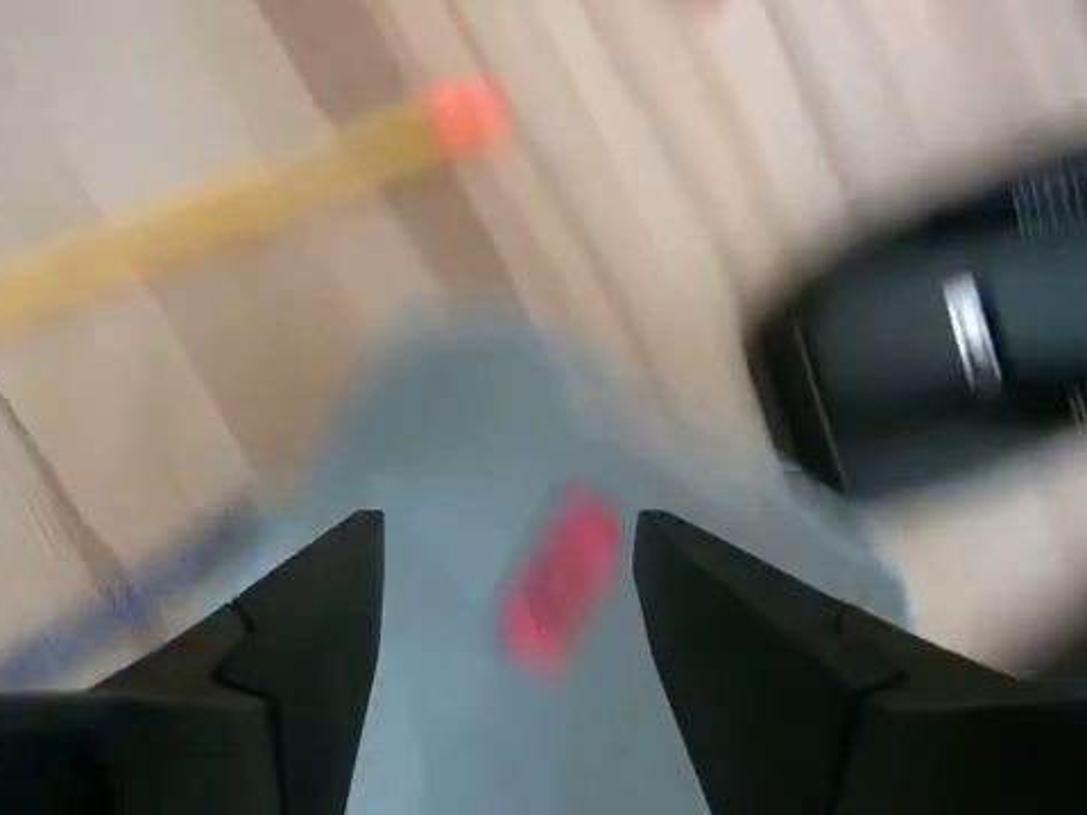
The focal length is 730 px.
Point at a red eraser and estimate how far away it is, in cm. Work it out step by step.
Pixel: (558, 573)
Edges: (515, 660), (608, 502)
Apparent span = √((608 - 515)² + (660 - 502)²) = 183 px
Physical span ≈ 5.7 cm
Depth = focal length × physical span / apparent span = 730 × 5.7 / 183 = 22.7 cm
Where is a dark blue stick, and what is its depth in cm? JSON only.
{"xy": [121, 601], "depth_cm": 20.5}
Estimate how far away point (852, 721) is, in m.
0.060
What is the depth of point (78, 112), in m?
0.197
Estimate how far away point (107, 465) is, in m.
0.203
